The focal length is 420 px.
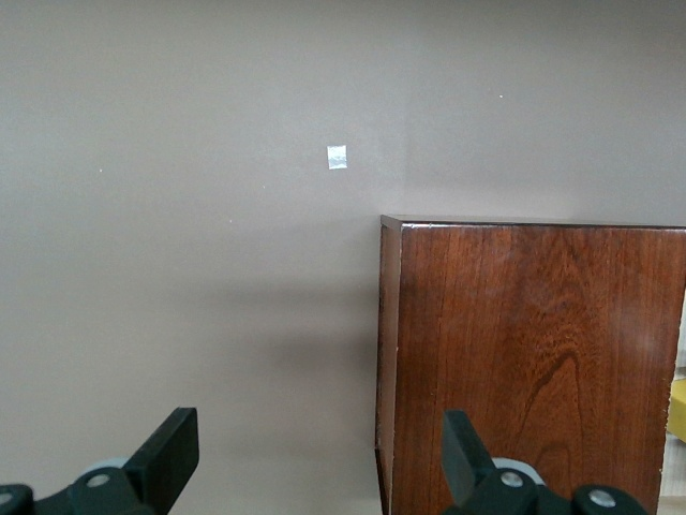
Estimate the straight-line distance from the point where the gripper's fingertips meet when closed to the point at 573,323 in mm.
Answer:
296

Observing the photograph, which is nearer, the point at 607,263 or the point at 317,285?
the point at 607,263

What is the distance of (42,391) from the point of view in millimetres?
587

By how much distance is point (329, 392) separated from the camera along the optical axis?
593mm

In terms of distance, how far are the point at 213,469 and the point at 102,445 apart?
165mm

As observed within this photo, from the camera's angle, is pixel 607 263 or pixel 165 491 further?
pixel 607 263

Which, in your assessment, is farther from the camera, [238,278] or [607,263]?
[238,278]

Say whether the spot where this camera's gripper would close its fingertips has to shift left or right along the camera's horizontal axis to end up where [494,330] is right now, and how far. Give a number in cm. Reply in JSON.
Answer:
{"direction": "right", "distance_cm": 14.2}

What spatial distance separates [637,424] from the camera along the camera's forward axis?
384mm

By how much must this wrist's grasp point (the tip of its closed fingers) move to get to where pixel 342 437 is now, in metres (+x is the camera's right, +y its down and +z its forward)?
(0.005, 0.192, 0.438)

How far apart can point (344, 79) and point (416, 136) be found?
0.390 ft

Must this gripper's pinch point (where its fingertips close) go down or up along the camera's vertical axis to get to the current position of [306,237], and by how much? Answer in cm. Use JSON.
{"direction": "up", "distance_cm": 9.6}

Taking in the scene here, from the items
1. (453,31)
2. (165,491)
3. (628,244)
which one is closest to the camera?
(165,491)

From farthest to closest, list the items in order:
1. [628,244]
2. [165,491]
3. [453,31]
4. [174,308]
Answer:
[174,308] > [453,31] > [628,244] > [165,491]

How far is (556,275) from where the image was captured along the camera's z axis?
0.363 meters

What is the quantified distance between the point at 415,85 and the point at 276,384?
1.477ft

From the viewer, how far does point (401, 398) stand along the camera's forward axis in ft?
1.232

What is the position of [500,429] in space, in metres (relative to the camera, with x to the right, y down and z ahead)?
(0.142, 0.155, 0.382)

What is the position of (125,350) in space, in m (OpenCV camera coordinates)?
(-0.311, 0.124, 0.582)

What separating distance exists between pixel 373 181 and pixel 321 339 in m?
0.229

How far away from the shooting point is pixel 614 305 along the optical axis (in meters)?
0.368

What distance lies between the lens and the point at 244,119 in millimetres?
543

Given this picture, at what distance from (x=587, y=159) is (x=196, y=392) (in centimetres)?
63.1

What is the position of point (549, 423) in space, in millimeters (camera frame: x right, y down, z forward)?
(188, 149, 382)

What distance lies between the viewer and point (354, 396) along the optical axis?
59.5 cm

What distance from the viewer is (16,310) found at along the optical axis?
0.572 meters

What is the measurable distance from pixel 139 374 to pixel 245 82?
42.9cm
